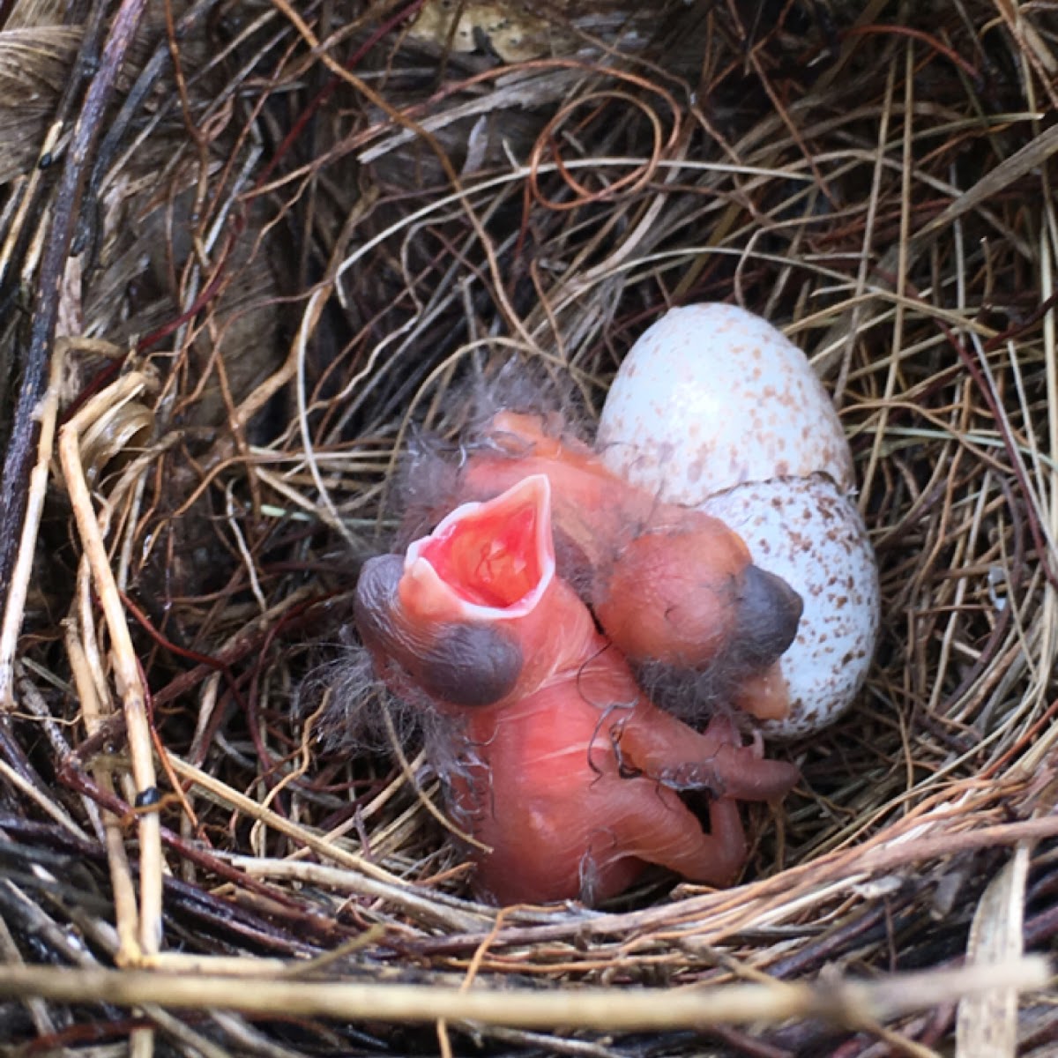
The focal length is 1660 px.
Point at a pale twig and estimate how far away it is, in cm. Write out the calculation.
Pixel: (118, 656)
Edge pixels: (89, 402), (157, 948)
Size in pixels = √((157 - 89)² + (948 - 402)²) = 550 px
Real size ≈ 4.1 cm
Depth = focal length × real size / size in pixels = 1660 × 4.1 / 550 = 12.4 cm
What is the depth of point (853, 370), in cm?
16.8
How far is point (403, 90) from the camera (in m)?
0.17
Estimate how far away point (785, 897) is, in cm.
12.3
